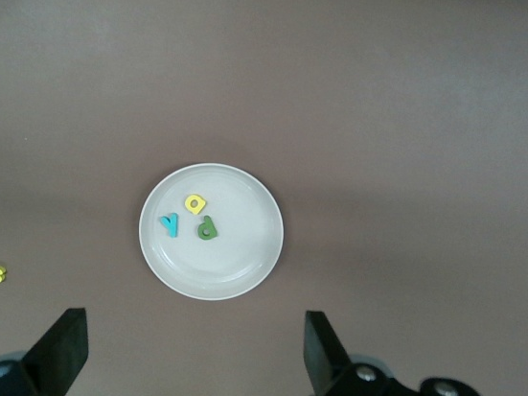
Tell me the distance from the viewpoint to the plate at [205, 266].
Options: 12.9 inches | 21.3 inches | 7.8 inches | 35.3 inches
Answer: 21.3 inches
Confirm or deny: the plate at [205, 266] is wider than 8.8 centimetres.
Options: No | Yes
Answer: Yes
